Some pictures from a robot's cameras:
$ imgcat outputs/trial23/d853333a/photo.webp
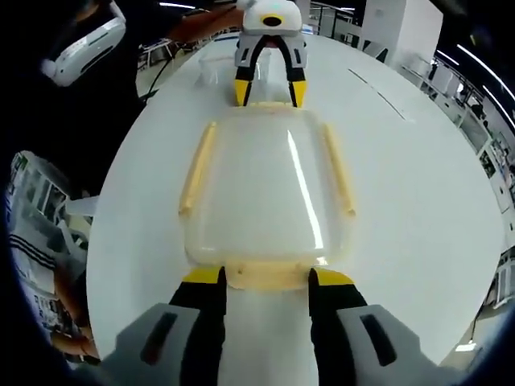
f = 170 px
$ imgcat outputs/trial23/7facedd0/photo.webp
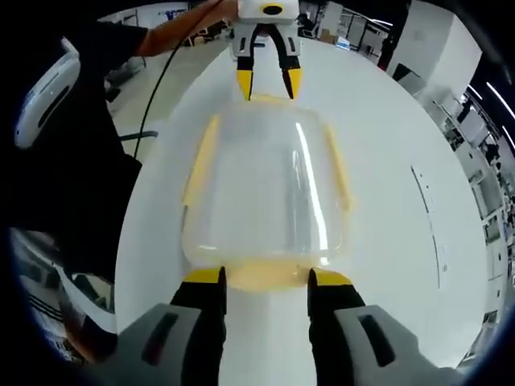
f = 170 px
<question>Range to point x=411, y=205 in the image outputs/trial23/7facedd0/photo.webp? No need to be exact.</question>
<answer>It's about 25 centimeters away.</answer>
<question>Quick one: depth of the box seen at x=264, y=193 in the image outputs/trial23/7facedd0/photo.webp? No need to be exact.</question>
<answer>Maybe 22 centimeters.</answer>
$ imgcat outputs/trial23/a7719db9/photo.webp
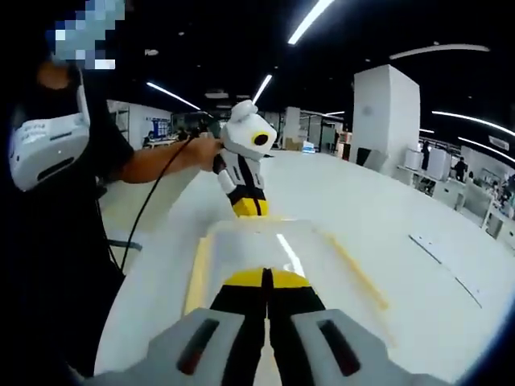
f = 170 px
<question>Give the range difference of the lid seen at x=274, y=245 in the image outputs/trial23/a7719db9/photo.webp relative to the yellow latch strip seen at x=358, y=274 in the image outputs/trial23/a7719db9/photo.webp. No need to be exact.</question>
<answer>Around 7 centimeters deeper.</answer>
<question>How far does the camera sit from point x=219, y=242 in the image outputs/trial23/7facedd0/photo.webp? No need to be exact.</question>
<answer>I'd estimate 19 centimeters.</answer>
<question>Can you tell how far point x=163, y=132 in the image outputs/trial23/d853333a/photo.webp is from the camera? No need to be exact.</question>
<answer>Roughly 21 centimeters from the viewpoint.</answer>
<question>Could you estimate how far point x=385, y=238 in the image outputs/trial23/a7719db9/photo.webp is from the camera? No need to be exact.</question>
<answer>About 30 centimeters from the camera.</answer>
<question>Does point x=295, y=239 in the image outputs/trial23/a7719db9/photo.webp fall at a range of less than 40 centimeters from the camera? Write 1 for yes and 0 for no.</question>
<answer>1</answer>
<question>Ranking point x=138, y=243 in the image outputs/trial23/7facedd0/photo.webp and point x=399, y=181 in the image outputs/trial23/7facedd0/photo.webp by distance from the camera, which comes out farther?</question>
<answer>Point x=399, y=181 in the image outputs/trial23/7facedd0/photo.webp.</answer>
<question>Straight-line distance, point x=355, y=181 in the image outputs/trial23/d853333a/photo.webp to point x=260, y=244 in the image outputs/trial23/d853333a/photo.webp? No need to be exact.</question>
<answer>Around 12 centimeters, point to point.</answer>
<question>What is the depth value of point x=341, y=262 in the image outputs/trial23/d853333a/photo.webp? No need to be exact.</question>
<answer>Around 13 centimeters.</answer>
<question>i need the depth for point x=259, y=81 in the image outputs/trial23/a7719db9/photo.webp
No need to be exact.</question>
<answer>I'd say 415 centimeters.</answer>
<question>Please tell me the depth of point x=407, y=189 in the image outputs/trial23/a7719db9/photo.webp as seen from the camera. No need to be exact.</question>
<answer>72 centimeters, roughly.</answer>
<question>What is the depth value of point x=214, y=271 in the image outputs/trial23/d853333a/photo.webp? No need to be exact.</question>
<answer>About 9 centimeters from the camera.</answer>
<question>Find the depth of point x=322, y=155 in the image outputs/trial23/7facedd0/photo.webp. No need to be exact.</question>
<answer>Point x=322, y=155 in the image outputs/trial23/7facedd0/photo.webp sits about 26 centimeters away.</answer>
